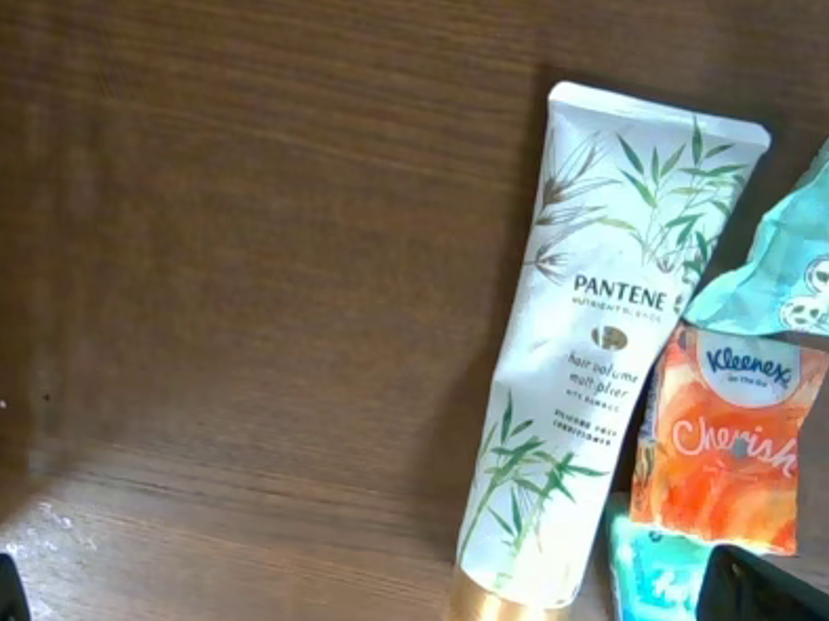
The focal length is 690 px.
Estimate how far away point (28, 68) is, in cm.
27.5
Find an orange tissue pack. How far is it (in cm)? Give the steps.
Position in the image: (733, 384)
Endpoints: (709, 542), (745, 337)
Span in the image = √((745 - 709)² + (542 - 337)²) = 208 px
Actual span ≈ 7.3 cm
Depth = focal length · actual span / span in the image = 690 · 7.3 / 208 = 24.2 cm
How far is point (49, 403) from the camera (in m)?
0.311
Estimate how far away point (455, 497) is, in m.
0.297
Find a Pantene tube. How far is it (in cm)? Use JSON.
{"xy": [649, 163], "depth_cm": 23.4}
